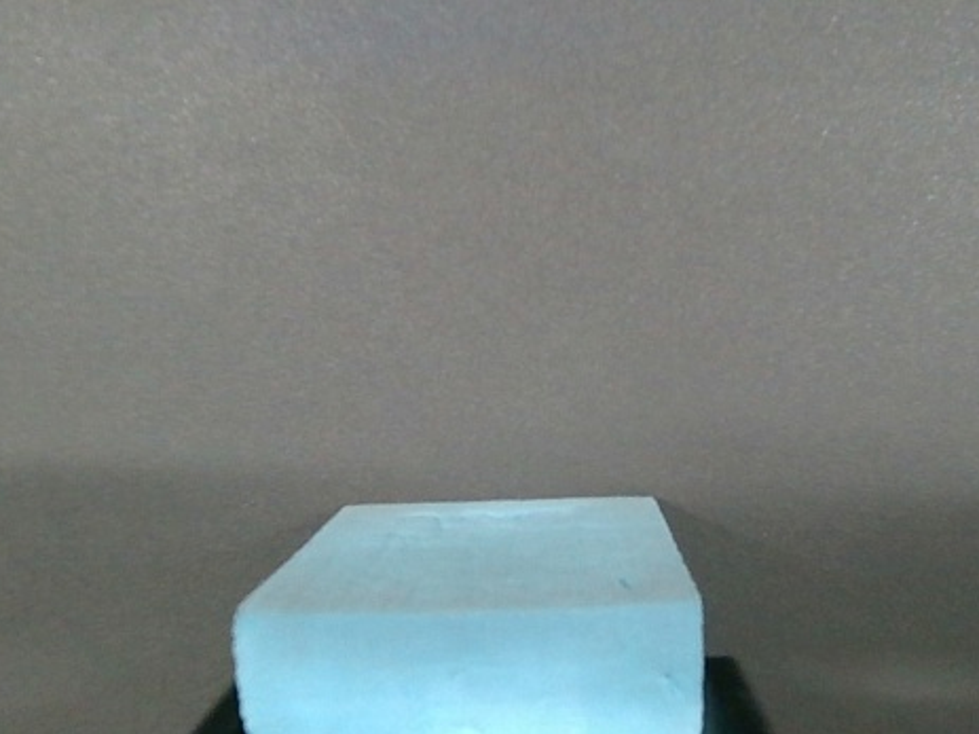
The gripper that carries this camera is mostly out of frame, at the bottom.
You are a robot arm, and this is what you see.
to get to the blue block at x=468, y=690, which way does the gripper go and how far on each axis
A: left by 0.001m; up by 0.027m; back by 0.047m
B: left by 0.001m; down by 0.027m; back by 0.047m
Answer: A
